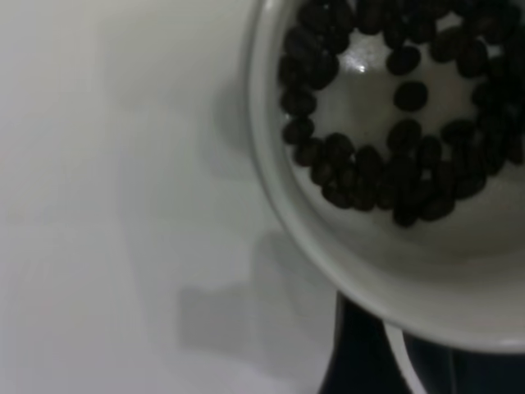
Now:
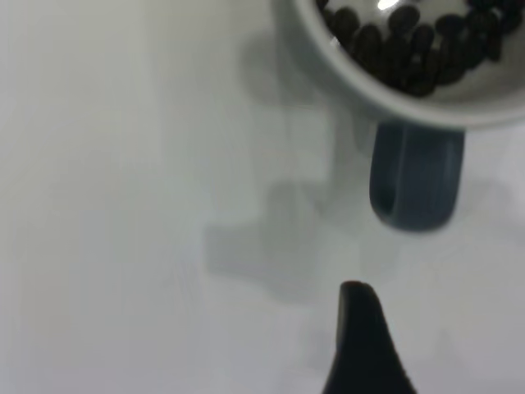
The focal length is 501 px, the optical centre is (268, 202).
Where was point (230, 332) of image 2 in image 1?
[216, 224]
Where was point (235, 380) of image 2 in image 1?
[229, 288]
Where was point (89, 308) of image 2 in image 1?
[33, 214]
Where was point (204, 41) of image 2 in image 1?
out of view
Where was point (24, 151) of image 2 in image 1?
out of view
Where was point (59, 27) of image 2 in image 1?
out of view
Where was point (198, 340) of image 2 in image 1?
[177, 240]
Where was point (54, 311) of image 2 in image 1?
out of view
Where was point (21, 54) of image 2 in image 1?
out of view
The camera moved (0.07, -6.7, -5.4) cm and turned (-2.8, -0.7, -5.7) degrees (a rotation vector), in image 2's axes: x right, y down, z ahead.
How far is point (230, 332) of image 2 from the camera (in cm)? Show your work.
Same point in image 1: (216, 224)
Lens distortion: small
Without the rotation = (216, 224) rotated by (2.8, 0.7, 5.7) degrees = (221, 195)
Disparity in y = 195 − 332 = -137 px
Pixels from centre = 195 − 202 = -7 px
Depth = (focal length × move down − pixels from centre × move ahead) / disparity = (501 × (-6.7) − (-7) × (-5.4)) / (-137) = (-3356.7 − 37.8) / (-137) = -3394.5 / (-137) = 24.8 cm
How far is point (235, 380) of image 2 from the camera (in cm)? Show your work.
Same point in image 1: (229, 288)
Lens distortion: small
Without the rotation = (229, 288) rotated by (2.8, 0.7, 5.7) degrees = (228, 259)
Disparity in y = 259 − 380 = -121 px
Pixels from centre = 259 − 202 = 57 px
Depth = (focal length × move down − pixels from centre × move ahead) / disparity = (501 × (-6.7) − 57 × (-5.4)) / (-121) = (-3356.7 − (-307.8)) / (-121) = -3048.9 / (-121) = 25.2 cm
